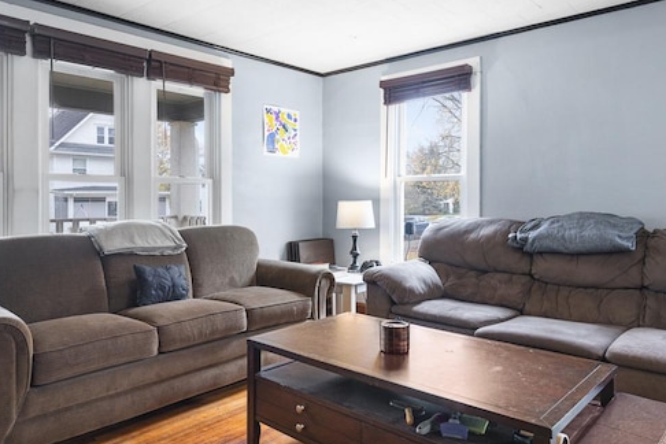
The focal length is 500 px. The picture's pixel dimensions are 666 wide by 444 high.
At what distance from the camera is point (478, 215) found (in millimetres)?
3991

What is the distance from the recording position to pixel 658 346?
2.44m

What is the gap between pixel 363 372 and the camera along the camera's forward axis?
1.84 meters

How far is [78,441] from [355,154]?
3281mm

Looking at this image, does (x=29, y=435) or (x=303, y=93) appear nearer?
(x=29, y=435)

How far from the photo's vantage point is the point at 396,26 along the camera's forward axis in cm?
370

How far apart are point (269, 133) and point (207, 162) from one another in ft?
2.24

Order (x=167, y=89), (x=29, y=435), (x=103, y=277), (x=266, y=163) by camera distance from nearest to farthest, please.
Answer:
(x=29, y=435)
(x=103, y=277)
(x=167, y=89)
(x=266, y=163)

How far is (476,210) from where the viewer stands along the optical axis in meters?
4.00

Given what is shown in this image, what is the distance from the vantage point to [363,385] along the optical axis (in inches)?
84.3

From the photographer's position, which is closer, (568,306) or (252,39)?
(568,306)

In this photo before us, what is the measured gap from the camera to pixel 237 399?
9.32ft

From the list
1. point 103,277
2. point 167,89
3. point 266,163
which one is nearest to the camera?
point 103,277

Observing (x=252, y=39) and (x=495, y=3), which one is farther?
(x=252, y=39)

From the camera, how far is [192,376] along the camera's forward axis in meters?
2.71

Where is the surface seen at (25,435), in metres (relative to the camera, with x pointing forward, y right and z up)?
(2.08, -1.29, -0.89)

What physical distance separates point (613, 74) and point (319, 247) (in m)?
2.76

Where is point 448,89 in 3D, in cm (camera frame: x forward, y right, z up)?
(407, 93, 107)

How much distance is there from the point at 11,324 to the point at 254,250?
193 centimetres

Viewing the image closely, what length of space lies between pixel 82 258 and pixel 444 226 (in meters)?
2.48

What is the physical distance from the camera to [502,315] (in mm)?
3062

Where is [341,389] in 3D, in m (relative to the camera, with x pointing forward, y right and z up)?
(2.07, 0.03, -0.68)

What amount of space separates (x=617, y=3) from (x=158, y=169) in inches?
133
